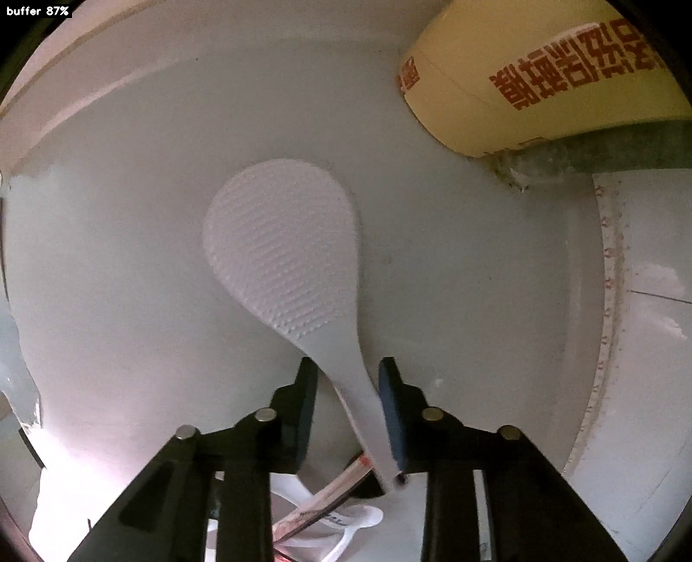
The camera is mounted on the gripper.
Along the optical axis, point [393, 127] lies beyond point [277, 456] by 53mm.
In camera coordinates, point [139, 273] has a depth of 97mm.
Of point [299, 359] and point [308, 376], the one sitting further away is point [299, 359].
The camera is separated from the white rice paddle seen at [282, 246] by 113mm.
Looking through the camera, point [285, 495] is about 124mm away.
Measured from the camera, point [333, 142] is 111mm away.
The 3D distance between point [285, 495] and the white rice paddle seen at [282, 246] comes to 143mm.
